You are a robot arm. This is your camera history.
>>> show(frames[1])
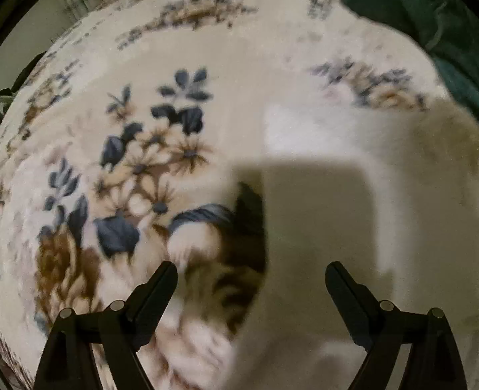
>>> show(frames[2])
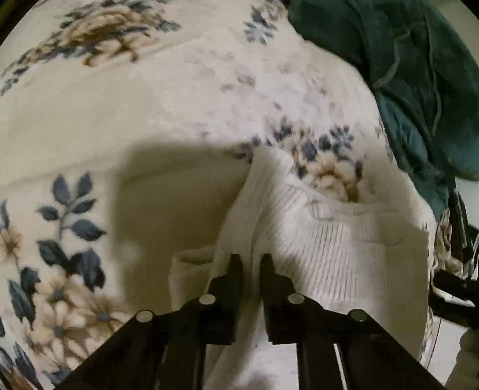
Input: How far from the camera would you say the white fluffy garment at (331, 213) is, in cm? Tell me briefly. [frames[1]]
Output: Roughly 14.1 centimetres from the viewpoint.
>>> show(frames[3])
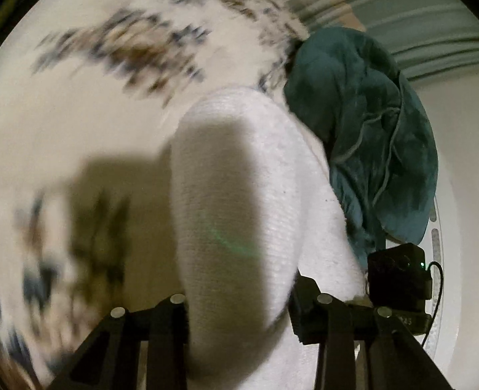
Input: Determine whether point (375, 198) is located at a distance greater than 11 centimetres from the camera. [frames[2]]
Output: Yes
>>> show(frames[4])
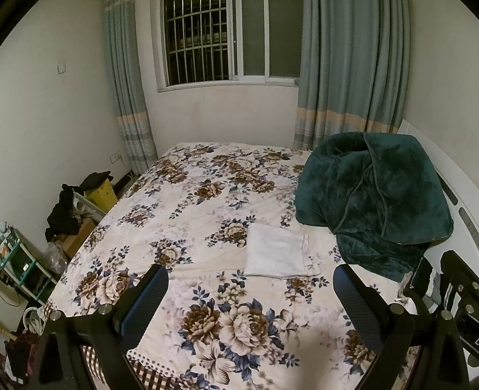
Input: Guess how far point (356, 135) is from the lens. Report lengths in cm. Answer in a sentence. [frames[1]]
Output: Point (356, 135) sits about 15.6 centimetres away.
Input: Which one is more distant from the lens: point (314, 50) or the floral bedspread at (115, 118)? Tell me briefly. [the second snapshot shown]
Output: Probably point (314, 50).
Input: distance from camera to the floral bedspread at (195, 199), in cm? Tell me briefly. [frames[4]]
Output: Estimated at 110.9 centimetres.
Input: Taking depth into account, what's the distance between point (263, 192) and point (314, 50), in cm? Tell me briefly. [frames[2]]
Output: Close to 29.2 centimetres.
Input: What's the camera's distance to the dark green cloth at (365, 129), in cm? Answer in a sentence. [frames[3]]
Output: I'd say 48.7 centimetres.
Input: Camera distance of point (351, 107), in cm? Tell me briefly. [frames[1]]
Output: About 16.8 centimetres from the camera.
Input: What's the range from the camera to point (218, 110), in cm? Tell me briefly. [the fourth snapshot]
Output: Around 170.2 centimetres.
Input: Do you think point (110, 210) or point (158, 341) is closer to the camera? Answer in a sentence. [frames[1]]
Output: That's point (158, 341).
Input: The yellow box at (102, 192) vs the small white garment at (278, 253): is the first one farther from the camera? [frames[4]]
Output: Yes
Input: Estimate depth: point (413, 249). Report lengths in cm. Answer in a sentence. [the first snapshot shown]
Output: It's roughly 12.5 centimetres from the lens.
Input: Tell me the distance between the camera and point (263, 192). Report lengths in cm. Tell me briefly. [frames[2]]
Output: 14.5 centimetres or so.
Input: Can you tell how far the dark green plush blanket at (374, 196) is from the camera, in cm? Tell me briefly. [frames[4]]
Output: About 84.2 centimetres.
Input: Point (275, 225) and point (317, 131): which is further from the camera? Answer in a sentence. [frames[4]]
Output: Point (317, 131) is further.
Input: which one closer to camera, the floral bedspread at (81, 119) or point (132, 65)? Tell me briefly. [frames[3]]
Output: Closer: the floral bedspread at (81, 119)
